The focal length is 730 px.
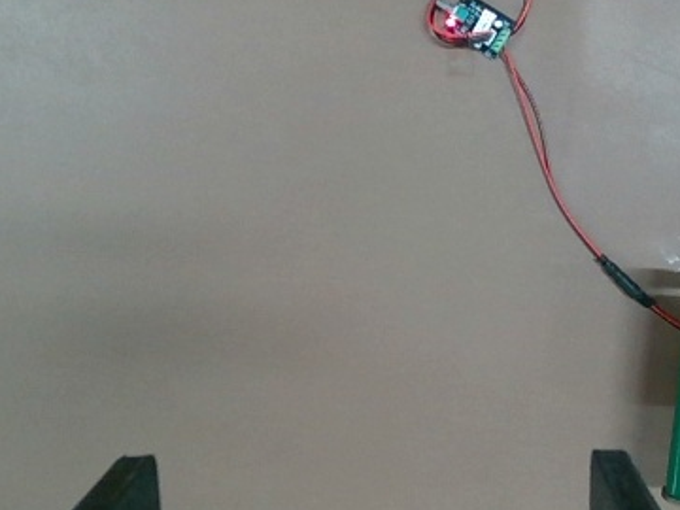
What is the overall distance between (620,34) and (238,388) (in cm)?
43.3

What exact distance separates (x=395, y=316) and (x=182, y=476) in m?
0.230

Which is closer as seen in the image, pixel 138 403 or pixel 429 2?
pixel 429 2

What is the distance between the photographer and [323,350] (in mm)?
631

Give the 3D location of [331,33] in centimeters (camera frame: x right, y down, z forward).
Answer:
(-0.6, -18.0, 58.5)

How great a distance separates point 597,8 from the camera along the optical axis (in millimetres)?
560

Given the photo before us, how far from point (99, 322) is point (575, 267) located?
1.315 feet

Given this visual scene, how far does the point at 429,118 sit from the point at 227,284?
0.713 ft

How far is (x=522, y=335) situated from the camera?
612 mm

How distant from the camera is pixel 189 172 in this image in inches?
24.23

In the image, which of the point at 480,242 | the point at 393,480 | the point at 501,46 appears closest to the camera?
the point at 501,46

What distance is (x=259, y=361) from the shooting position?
25.09 inches

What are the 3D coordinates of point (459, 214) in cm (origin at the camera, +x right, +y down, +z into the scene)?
(10.0, -3.4, 60.0)

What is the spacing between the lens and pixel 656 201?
1.909 ft

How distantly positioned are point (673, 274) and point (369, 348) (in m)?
0.264

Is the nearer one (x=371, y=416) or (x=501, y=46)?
(x=501, y=46)

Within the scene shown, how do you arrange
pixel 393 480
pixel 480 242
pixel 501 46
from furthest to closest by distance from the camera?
pixel 393 480 → pixel 480 242 → pixel 501 46

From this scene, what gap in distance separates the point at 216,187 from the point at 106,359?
17.4 centimetres

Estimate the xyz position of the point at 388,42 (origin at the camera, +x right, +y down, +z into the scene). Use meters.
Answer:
(0.039, -0.172, 0.582)

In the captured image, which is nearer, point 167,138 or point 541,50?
point 541,50

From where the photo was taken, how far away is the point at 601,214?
0.588 m

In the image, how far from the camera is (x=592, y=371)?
612mm

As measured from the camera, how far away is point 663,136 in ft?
1.877
